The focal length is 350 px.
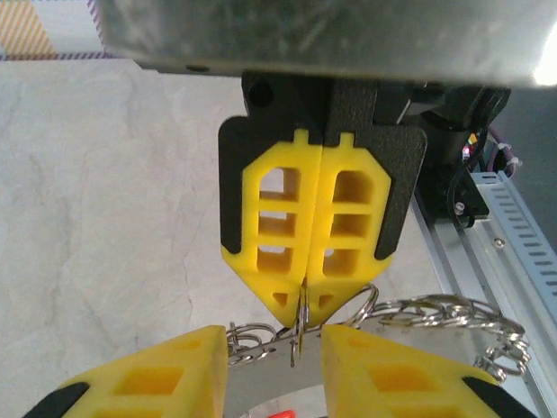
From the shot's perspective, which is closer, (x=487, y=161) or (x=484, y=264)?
(x=484, y=264)

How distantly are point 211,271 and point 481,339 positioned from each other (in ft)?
0.86

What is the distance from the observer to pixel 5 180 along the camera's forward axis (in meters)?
0.41

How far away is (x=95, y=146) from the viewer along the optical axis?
1.488 feet

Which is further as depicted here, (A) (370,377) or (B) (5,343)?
(B) (5,343)

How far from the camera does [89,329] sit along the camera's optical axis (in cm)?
30.5

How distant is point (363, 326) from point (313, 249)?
27 mm

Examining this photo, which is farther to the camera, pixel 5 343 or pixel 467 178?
pixel 467 178

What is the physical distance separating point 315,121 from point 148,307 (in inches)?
11.33

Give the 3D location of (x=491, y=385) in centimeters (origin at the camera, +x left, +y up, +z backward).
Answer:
(-3.7, -3.1, -6.2)

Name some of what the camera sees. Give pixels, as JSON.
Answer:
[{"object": "red key tag", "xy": [278, 415]}]

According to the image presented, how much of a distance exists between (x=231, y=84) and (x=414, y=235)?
1.161 feet

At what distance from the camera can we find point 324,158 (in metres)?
0.09

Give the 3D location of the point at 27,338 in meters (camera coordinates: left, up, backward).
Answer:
(0.218, -0.112, -0.299)

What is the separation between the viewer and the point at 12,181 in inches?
16.27

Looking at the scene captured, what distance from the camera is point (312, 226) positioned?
9.7 centimetres

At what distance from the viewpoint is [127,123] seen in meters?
0.48

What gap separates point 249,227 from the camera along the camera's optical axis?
0.10m
